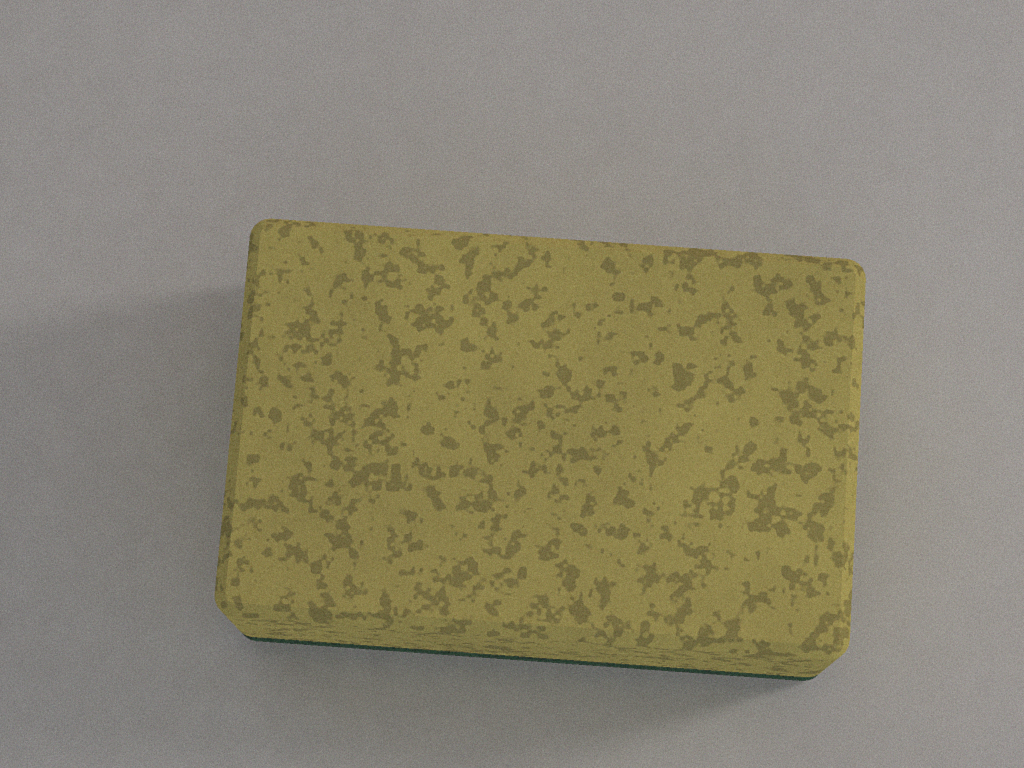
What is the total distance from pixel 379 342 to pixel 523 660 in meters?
0.066

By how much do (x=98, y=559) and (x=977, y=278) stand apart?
0.167 metres

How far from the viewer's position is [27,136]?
0.462m

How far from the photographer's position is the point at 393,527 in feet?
1.333

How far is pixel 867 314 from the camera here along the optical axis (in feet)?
1.492

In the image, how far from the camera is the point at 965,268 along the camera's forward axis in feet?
1.498

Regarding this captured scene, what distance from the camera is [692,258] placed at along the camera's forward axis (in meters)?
0.416

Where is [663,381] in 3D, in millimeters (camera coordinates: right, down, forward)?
(25, 0, 411)

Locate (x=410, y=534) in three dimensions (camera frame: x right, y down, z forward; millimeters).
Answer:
(-17, 25, 406)

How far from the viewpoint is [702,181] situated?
0.460m

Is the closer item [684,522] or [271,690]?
[684,522]

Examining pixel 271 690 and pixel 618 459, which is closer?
pixel 618 459

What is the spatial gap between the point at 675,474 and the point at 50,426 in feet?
0.388

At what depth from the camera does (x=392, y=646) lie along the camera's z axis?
1.421ft

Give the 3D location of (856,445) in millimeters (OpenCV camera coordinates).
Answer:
(57, 10, 411)

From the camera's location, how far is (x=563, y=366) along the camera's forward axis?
16.22 inches

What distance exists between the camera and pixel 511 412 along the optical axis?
0.410m

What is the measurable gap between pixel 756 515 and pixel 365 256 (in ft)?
0.255

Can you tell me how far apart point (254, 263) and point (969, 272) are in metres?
0.133
